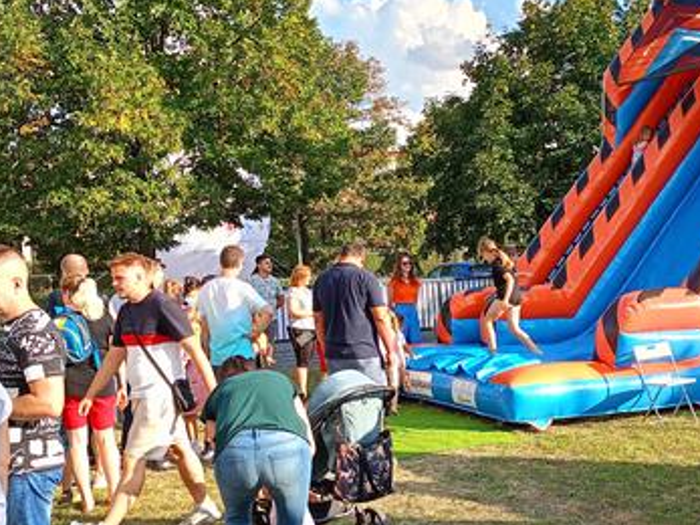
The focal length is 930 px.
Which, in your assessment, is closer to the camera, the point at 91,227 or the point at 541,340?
the point at 541,340

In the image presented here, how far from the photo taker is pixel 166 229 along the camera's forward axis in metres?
19.3

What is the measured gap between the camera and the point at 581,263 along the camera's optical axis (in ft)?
33.1

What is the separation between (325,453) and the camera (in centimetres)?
501

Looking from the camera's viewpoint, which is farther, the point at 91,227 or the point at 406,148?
the point at 406,148

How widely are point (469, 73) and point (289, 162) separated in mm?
4617

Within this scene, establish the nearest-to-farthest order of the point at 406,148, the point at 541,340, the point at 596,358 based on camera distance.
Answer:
the point at 596,358 < the point at 541,340 < the point at 406,148

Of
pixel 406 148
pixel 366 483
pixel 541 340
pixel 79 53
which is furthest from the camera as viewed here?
pixel 406 148

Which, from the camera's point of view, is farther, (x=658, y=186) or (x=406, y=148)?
(x=406, y=148)

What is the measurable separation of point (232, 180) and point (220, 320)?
45.0 feet

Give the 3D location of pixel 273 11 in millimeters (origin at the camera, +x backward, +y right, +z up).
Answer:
(-20485, -1564, 5284)

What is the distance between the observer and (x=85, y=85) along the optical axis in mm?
17823

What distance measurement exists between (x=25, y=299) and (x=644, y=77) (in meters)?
8.58

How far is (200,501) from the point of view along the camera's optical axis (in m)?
5.81

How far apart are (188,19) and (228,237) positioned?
453cm

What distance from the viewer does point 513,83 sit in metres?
20.1

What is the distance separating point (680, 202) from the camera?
1023cm

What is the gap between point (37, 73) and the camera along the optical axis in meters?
18.3

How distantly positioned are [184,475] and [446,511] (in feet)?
5.33

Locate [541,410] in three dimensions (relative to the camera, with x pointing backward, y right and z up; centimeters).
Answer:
(-769, 163, -126)

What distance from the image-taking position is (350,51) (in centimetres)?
3539

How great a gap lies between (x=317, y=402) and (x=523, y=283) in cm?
596

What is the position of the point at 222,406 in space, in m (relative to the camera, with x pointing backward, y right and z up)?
(-4.07, -0.54, -0.63)
